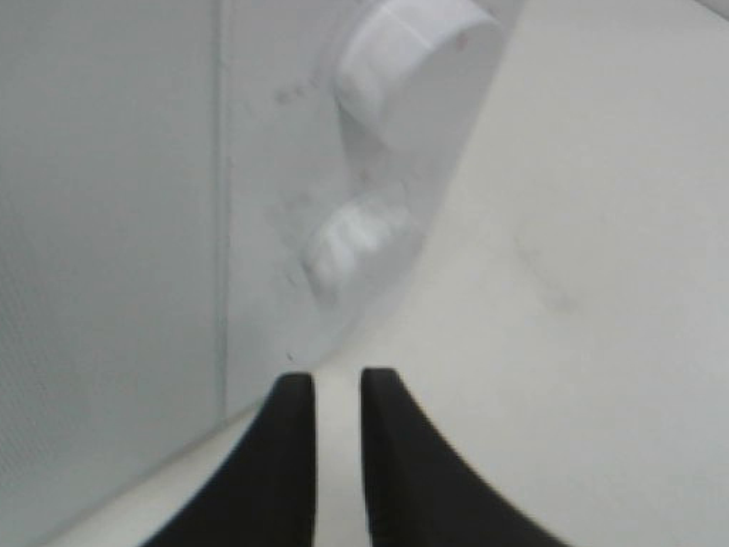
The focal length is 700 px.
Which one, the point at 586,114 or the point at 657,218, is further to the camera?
the point at 586,114

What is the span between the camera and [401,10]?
153 mm

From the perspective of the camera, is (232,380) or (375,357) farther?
(375,357)

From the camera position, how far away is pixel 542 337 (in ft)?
1.119

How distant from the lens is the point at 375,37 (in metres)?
0.152

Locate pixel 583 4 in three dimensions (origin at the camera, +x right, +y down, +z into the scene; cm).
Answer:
(16.0, -19.7, 51.6)

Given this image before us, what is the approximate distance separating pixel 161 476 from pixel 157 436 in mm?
40

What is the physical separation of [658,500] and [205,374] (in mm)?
199

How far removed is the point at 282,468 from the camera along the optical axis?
0.287ft

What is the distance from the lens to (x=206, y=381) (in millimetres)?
236

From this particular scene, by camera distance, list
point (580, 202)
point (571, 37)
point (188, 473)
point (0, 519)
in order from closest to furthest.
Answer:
point (0, 519) → point (188, 473) → point (580, 202) → point (571, 37)

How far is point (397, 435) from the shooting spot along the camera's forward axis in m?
0.095

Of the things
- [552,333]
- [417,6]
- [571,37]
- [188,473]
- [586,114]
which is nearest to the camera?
[417,6]

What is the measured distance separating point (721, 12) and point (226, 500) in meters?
0.610

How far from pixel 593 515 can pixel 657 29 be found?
369mm

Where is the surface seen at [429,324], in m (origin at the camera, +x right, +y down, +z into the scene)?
(0.031, 0.024, 0.335)

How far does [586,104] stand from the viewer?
45.0 cm

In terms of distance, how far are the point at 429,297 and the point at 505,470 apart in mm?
88

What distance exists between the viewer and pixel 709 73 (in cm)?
48.9

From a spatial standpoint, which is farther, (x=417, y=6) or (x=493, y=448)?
(x=493, y=448)

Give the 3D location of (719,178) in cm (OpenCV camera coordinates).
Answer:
(21.1, -5.7, 42.7)

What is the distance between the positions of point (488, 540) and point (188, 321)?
138 millimetres

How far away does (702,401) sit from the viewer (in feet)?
1.098
